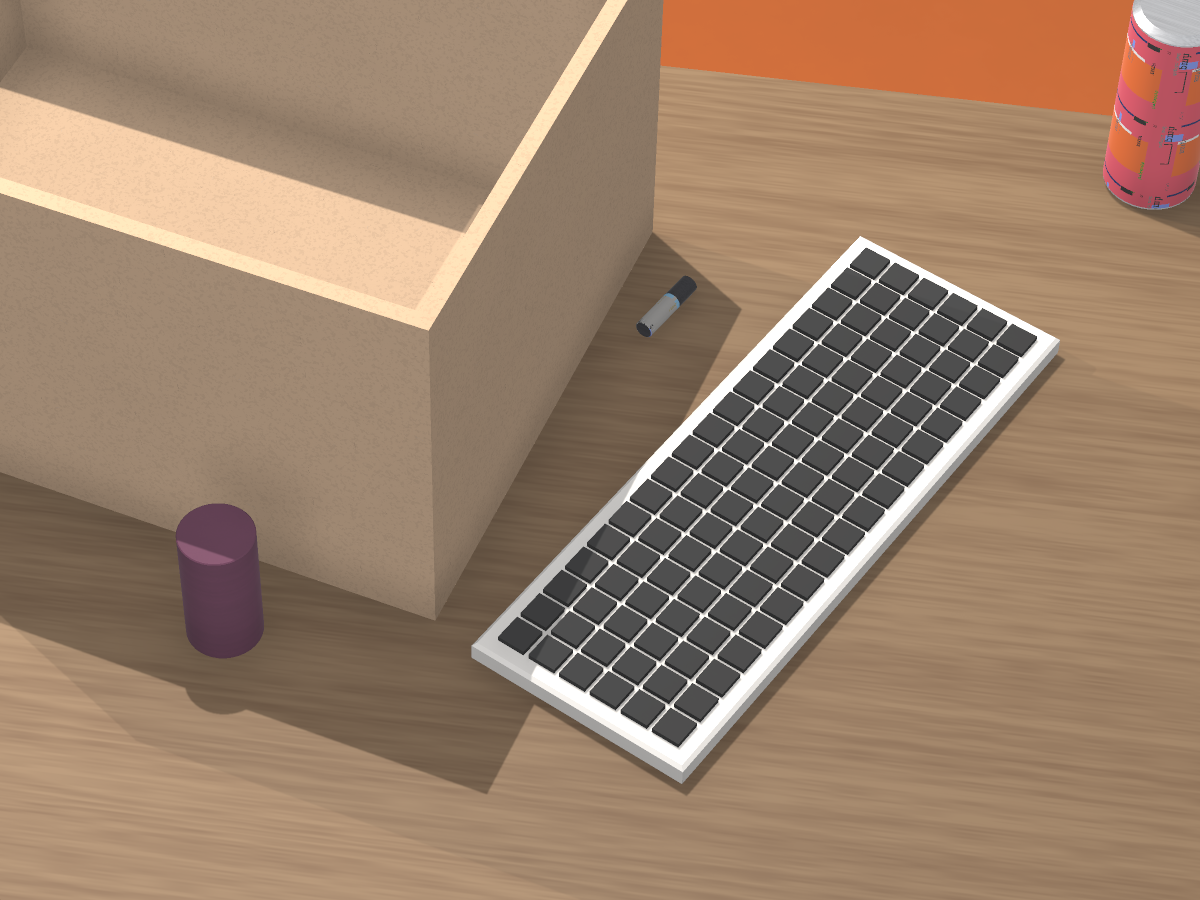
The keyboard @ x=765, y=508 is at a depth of 1.9 meters.
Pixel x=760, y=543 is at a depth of 1.8 meters.
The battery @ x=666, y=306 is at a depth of 2.0 meters.
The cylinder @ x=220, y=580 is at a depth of 1.8 meters.
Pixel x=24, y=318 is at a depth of 1.8 meters.
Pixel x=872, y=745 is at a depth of 1.8 meters.
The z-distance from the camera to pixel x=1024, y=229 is 2.0 meters.
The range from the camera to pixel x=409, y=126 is 2.0 meters.
